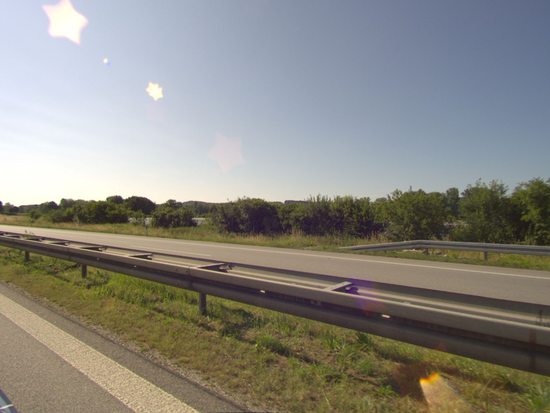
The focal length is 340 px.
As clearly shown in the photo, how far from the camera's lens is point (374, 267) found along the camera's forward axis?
36.0 feet

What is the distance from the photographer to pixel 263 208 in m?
33.1

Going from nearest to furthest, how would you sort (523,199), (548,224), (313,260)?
(313,260) → (548,224) → (523,199)

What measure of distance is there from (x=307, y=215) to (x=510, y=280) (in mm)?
20806

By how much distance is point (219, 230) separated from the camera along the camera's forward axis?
118 feet

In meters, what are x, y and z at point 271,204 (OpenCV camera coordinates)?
(-0.37, -0.20, 34.79)

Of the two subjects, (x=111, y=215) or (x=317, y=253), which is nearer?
(x=317, y=253)

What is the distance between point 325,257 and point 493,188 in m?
13.6

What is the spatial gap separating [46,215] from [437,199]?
7629 centimetres

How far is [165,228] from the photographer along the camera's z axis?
4318 centimetres

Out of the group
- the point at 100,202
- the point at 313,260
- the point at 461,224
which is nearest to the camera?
the point at 313,260

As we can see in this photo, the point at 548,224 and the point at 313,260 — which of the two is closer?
the point at 313,260

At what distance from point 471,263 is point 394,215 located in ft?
35.5

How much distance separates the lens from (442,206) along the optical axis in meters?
23.0

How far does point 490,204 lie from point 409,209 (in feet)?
14.7

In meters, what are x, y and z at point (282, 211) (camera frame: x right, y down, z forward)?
(0.67, 0.43, 31.38)

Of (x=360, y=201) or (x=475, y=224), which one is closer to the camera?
(x=475, y=224)

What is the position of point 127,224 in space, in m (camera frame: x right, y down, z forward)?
(-21.81, 2.61, 49.10)

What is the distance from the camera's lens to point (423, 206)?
77.1ft

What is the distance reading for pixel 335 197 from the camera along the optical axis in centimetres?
2964

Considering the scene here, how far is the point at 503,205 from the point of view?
21.2 metres

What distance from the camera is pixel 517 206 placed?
68.3 ft

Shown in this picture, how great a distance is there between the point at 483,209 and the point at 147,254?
19591 mm
